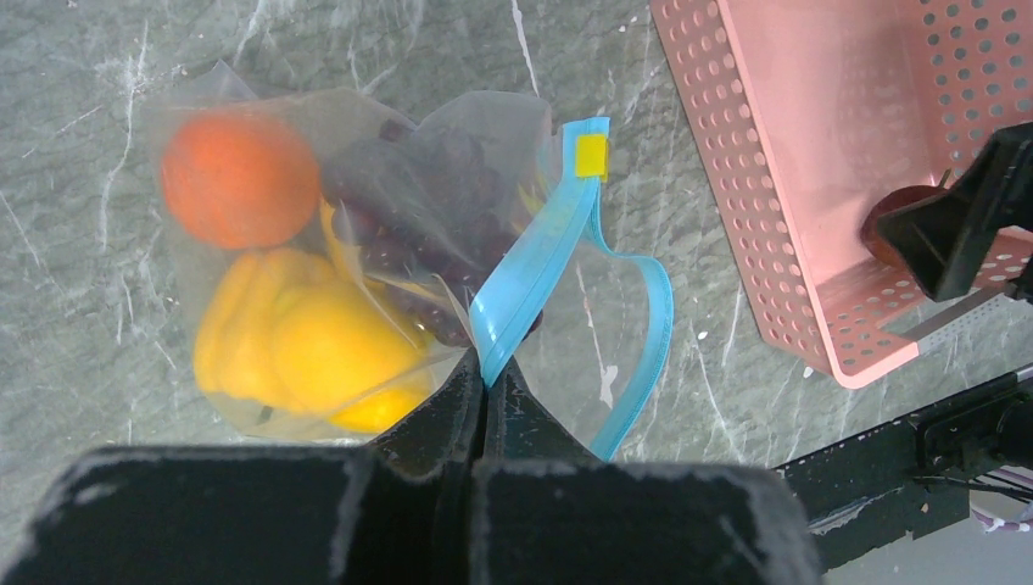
Picture the camera frozen in place: which way must the yellow bell pepper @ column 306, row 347 move to reach the horizontal centre of the image? -> right
the spot where the bag @ column 339, row 287 is: what camera-relative move (left/right, up/down, forward/back) gets the pink slotted basket @ column 848, row 94 there? Report lengths in cm. -> left 33.5 cm, then down 14.9 cm, then back 15.1 cm
Is the width of the yellow bell pepper greater than 3 cm? Return a boolean. -> true
Considering only the vertical axis of the image, is the yellow bell pepper down or up from the pink slotted basket @ column 848, row 94? -> down
Relative to where the yellow bell pepper is, is the pink slotted basket @ column 848, row 94 closer to the lens or farther from it? -> farther
